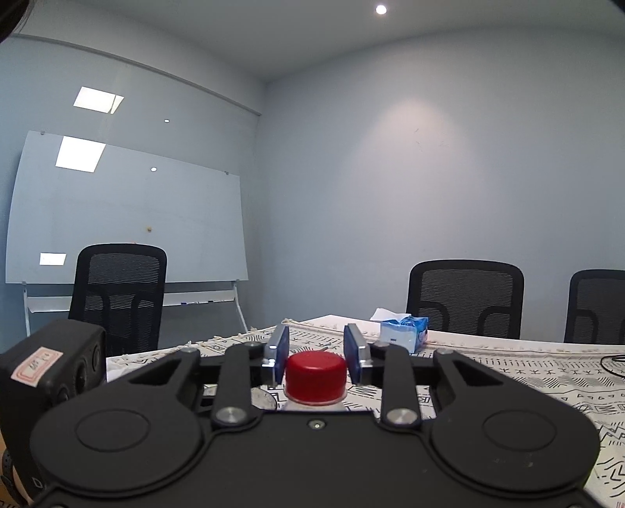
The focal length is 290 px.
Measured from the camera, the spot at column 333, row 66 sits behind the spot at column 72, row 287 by 3.0 feet.
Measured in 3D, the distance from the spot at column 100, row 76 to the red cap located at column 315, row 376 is 7.9 feet.
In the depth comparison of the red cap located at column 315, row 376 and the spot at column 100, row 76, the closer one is the red cap located at column 315, row 376.
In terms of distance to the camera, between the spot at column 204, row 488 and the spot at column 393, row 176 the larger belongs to the spot at column 393, row 176.
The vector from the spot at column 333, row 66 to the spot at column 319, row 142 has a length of 2.5 feet.
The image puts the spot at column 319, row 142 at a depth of 6.9 feet.
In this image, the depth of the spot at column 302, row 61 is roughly 7.2 feet.
